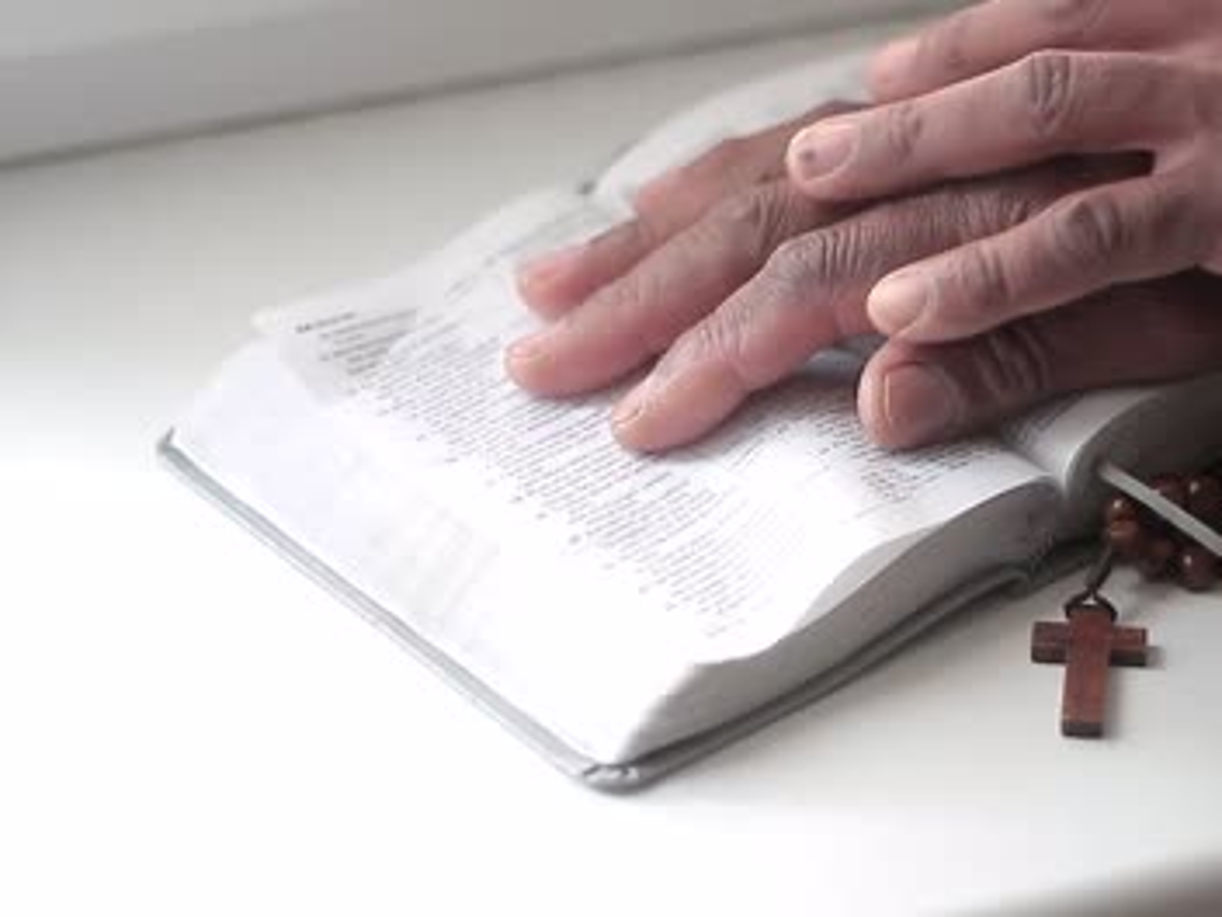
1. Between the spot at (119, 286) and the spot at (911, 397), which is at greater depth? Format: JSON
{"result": "spot at (119, 286)"}
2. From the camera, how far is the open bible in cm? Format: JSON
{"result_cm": 77.9}
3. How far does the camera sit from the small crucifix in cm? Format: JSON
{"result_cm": 75.5}
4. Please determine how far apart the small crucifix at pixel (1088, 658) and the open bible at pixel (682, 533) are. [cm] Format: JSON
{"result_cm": 9.2}
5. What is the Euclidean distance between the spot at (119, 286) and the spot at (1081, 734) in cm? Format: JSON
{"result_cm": 31.0}
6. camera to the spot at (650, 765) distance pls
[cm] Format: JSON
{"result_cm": 73.3}
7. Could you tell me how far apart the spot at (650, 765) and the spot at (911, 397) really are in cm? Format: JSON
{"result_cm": 10.6}
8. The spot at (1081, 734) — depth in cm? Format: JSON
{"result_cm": 74.0}
